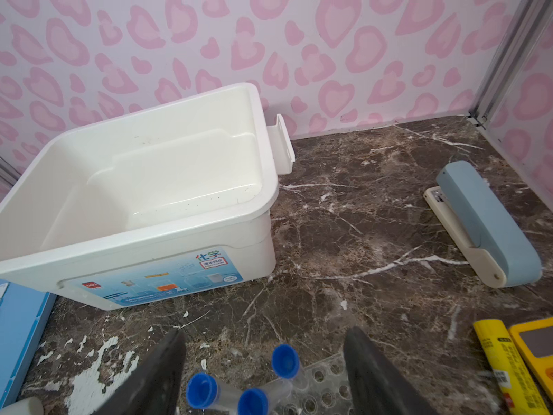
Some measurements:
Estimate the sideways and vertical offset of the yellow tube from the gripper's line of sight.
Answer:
right: 0.229 meters, then down: 0.135 meters
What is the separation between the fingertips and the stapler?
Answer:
0.314 meters
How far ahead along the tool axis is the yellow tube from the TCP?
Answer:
0.071 meters
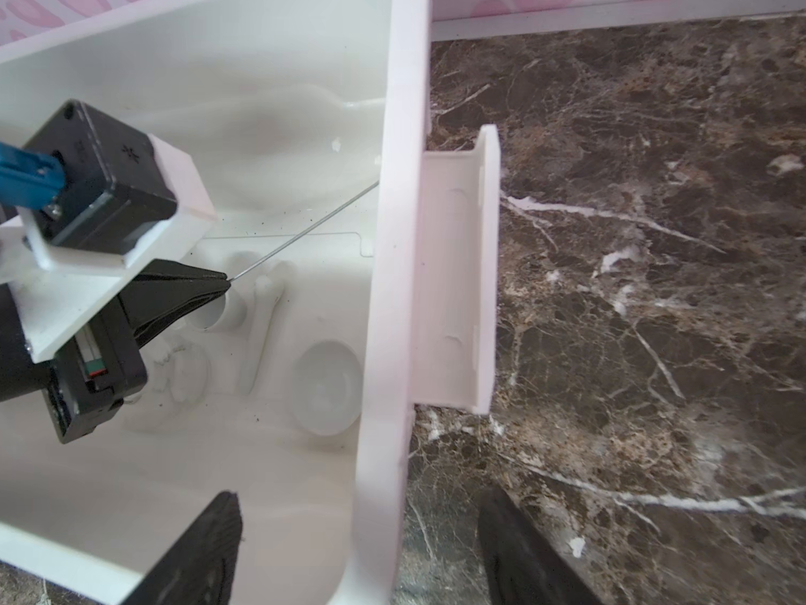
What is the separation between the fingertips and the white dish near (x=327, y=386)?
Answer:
0.172 meters
